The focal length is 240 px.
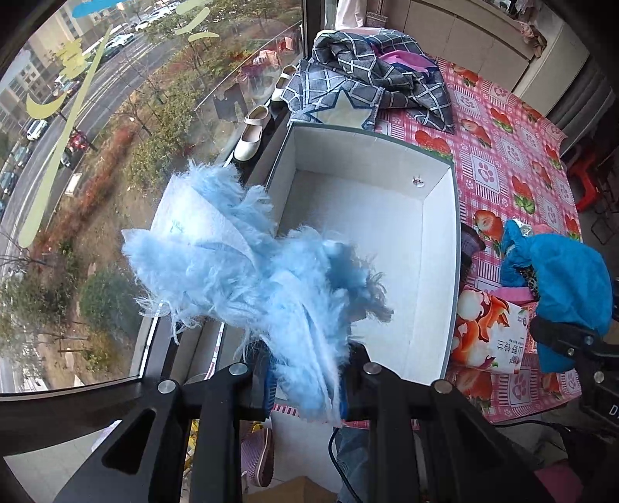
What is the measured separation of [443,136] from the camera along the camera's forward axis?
13.85 inches

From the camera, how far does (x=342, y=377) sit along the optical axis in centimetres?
7.7

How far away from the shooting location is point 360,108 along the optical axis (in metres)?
0.33

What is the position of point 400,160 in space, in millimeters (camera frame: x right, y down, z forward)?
(121, -129, 259)

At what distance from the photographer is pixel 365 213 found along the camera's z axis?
0.31m

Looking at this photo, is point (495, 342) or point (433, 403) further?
point (495, 342)

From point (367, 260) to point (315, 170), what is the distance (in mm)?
148

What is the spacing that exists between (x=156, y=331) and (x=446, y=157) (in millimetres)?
871

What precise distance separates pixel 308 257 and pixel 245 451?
676 millimetres

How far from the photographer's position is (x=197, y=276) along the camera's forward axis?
0.271 feet

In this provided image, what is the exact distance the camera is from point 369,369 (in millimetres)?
76

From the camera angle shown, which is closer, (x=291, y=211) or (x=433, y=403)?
(x=433, y=403)

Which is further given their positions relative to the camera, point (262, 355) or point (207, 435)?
point (262, 355)

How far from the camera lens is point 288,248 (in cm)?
9.0

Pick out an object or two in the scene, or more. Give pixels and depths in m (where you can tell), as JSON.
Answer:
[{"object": "open white box", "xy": [441, 240], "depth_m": 0.239}, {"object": "fluffy light-blue cloth", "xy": [248, 263], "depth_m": 0.084}, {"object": "printed packet", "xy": [488, 332], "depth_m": 0.206}, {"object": "window", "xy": [97, 154]}]

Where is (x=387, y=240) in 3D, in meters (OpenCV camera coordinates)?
(0.111, -0.031, 0.299)

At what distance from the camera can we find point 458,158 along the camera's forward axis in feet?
1.11

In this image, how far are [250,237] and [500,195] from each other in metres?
0.47
